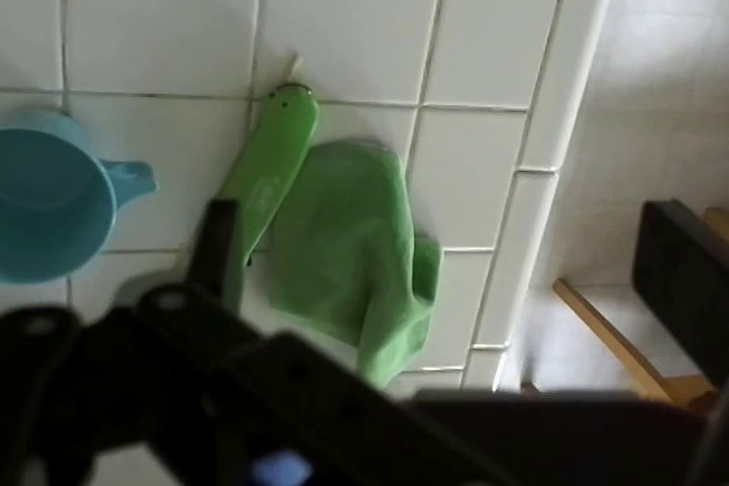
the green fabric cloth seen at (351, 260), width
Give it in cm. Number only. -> 11.8
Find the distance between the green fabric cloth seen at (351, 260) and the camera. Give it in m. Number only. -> 0.488
